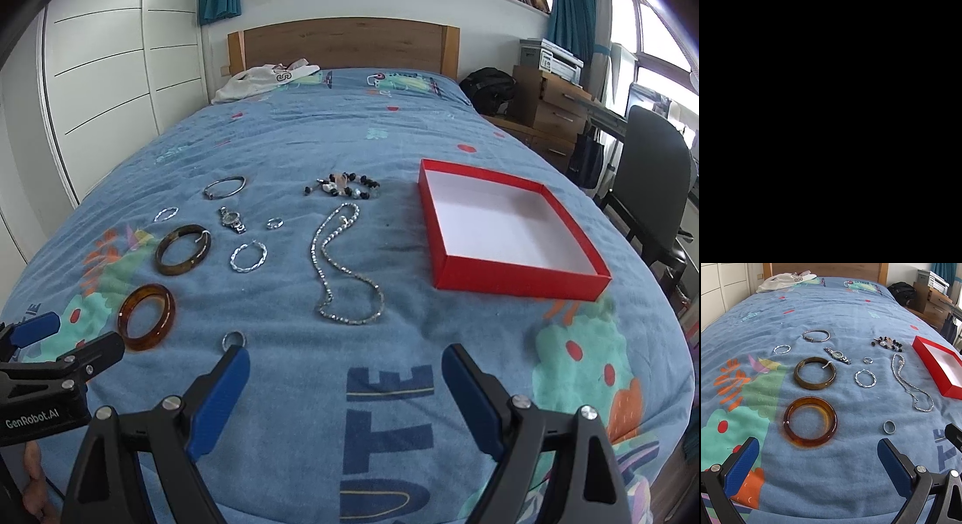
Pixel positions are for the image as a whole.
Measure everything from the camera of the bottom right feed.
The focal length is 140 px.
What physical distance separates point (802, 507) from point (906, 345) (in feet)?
1.46

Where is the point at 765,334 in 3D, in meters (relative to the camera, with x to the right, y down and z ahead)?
(-0.180, -0.168, 0.331)

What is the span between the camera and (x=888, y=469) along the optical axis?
0.279 ft

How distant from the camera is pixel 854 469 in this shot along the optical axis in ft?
0.50

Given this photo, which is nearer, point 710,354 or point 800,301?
point 710,354

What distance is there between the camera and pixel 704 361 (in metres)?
0.26

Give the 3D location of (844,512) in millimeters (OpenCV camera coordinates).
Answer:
(20, 138, 118)

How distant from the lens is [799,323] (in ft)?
1.25

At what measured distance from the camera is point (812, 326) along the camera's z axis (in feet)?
1.21

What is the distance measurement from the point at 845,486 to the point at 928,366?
12.75 inches

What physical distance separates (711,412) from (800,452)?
0.595ft

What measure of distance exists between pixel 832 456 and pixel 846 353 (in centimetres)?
21.5

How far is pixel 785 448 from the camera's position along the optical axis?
0.16 m

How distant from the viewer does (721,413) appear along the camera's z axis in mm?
181

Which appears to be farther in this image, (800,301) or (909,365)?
(800,301)

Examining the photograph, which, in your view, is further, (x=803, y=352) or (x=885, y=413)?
(x=803, y=352)

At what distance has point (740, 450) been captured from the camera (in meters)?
0.08
